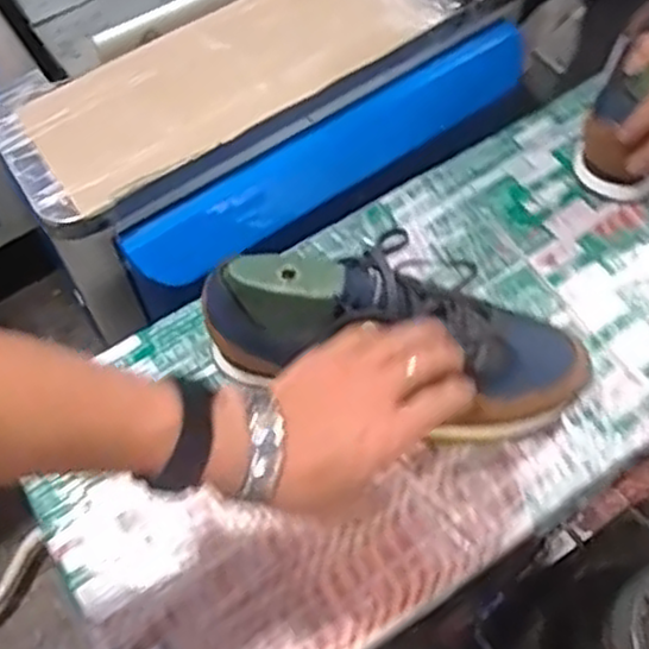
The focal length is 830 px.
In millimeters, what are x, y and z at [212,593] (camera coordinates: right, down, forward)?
(-86, 197, 658)

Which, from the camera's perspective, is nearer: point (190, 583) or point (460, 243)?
point (190, 583)

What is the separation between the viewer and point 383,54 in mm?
828

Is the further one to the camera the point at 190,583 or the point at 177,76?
the point at 177,76

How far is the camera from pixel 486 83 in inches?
35.45

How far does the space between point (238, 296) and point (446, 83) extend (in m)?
0.397

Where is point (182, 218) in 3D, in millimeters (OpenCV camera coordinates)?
(-140, -107, 804)

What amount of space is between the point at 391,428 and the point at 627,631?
0.509m

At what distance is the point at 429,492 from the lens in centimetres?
69.7

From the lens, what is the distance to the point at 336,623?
0.653 meters

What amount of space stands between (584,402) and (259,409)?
13.57 inches

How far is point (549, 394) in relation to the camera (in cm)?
68.0

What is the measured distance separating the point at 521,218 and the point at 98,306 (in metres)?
0.458

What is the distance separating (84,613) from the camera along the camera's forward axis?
65.5 centimetres

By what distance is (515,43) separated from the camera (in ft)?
2.943

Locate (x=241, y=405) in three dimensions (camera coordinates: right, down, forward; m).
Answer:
(-0.048, 0.044, 0.483)

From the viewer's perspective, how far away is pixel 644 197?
0.816m

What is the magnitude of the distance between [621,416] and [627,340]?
7.0 centimetres

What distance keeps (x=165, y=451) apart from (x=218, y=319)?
227 millimetres

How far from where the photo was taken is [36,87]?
812mm
